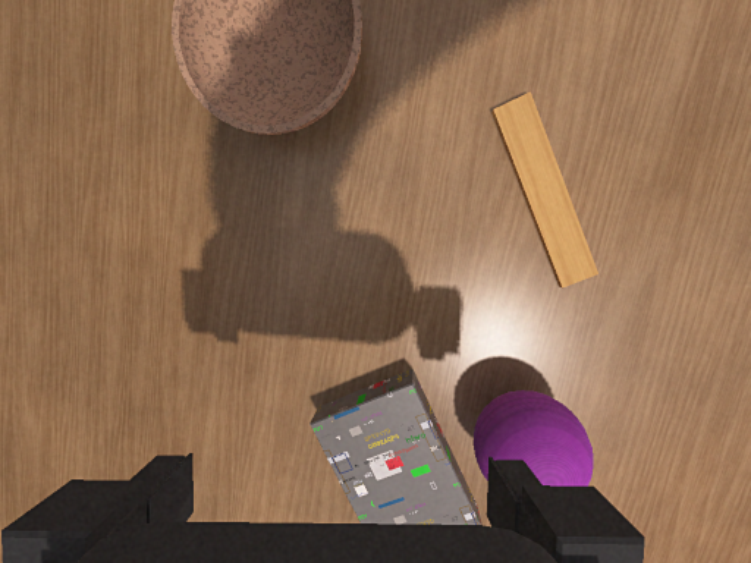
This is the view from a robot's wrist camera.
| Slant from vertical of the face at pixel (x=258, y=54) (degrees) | 90 deg |
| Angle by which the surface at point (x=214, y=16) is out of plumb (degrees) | 46 deg |
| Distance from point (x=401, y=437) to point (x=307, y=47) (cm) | 22 centimetres |
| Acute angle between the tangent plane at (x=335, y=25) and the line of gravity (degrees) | 53 deg |
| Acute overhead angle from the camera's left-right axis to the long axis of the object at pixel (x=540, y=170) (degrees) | 66 deg |
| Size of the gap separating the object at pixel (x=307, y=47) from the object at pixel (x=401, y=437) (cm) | 14 centimetres |
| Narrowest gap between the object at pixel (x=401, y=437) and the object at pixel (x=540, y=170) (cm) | 10 centimetres |
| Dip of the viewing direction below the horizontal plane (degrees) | 80 deg |
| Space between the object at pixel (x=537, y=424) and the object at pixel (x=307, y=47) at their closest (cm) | 17 centimetres |
